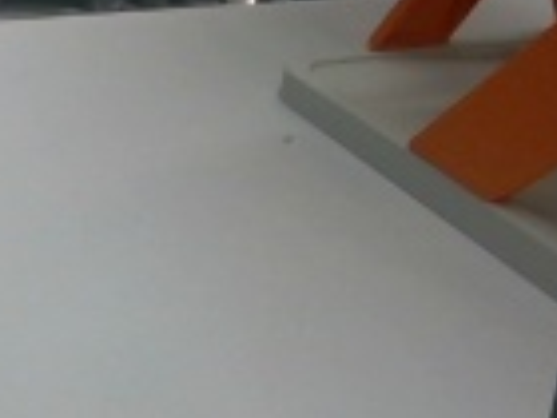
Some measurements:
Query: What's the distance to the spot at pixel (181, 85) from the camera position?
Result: 0.342 metres
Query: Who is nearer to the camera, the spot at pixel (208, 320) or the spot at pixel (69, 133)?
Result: the spot at pixel (208, 320)
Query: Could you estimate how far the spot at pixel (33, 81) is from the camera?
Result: 0.325 metres
